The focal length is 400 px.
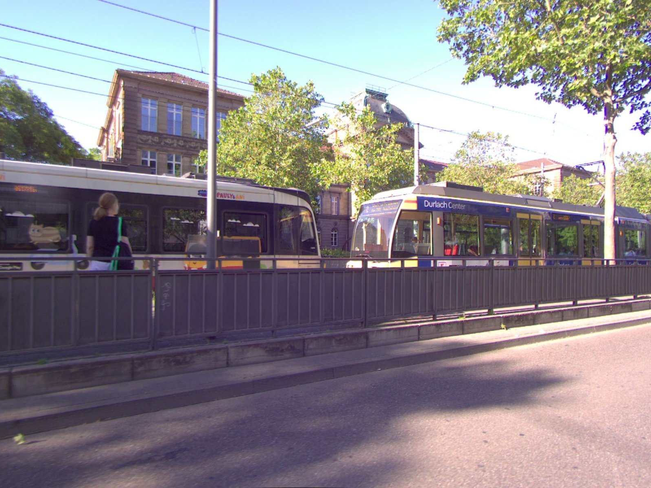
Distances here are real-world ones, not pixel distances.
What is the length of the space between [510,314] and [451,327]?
1626 mm

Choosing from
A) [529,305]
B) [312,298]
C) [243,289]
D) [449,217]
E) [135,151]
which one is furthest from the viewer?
[135,151]

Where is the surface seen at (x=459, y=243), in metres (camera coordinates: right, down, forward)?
(4.14, 0.00, 12.66)

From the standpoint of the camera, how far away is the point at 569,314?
8471mm

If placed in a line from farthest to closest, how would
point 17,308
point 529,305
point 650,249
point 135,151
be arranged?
point 135,151 > point 650,249 > point 529,305 > point 17,308

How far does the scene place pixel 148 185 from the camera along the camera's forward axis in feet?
34.2

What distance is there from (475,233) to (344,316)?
350 inches

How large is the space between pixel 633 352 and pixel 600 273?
372 centimetres

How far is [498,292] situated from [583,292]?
309cm

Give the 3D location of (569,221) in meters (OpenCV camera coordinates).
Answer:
(9.52, -0.85, 16.28)

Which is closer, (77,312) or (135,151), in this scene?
(77,312)

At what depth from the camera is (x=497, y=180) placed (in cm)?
4096

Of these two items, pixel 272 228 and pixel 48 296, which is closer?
pixel 48 296

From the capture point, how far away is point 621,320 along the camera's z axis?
8706 millimetres

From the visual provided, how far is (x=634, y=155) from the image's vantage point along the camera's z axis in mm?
64282

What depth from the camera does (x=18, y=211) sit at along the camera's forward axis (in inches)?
346

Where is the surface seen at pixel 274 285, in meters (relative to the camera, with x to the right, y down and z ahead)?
(-0.64, 0.50, 4.95)

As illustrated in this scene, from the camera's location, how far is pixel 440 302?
6.57 metres

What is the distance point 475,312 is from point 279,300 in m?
3.99

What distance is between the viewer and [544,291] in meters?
8.29

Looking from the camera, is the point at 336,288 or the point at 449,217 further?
the point at 449,217

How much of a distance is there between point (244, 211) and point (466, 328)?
295 inches

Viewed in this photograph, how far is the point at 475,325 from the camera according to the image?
683 centimetres
